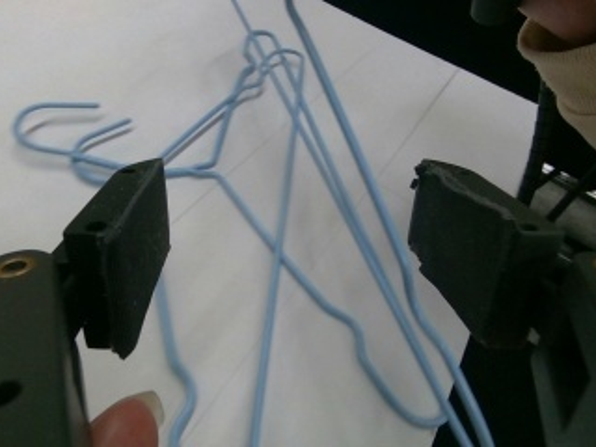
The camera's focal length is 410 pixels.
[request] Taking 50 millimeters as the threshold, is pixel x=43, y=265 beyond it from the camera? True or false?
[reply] true
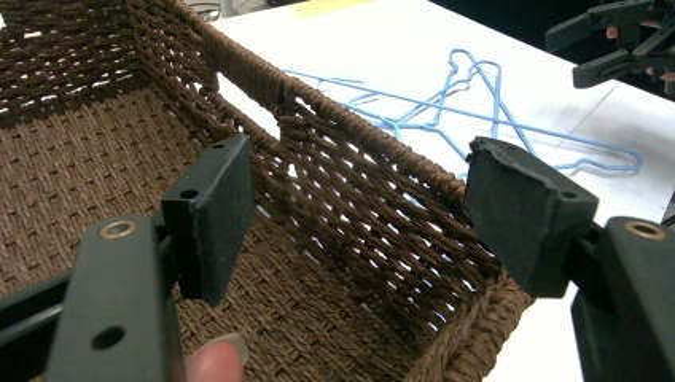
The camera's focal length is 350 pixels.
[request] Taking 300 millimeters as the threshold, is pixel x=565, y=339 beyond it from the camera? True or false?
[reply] false
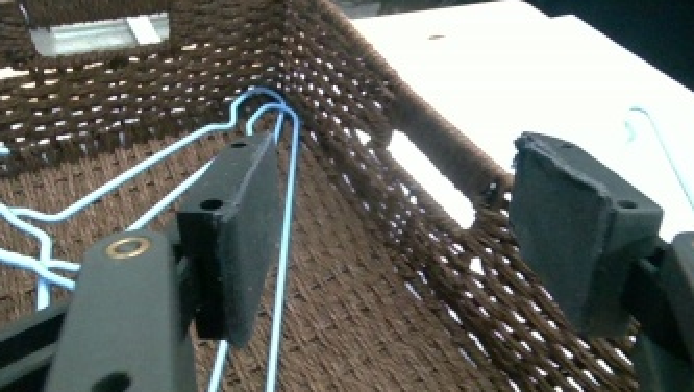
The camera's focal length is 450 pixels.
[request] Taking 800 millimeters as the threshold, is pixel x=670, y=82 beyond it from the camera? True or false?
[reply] false
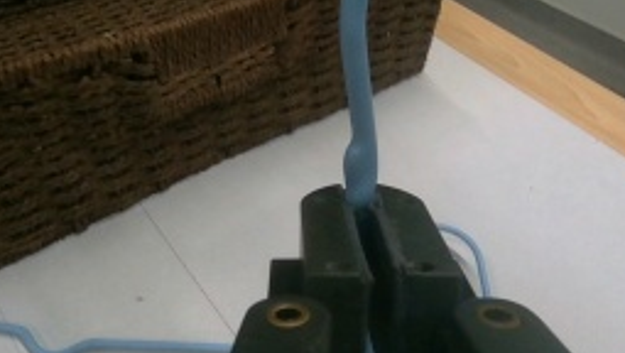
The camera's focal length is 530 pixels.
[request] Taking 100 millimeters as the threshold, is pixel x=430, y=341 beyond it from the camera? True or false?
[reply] false
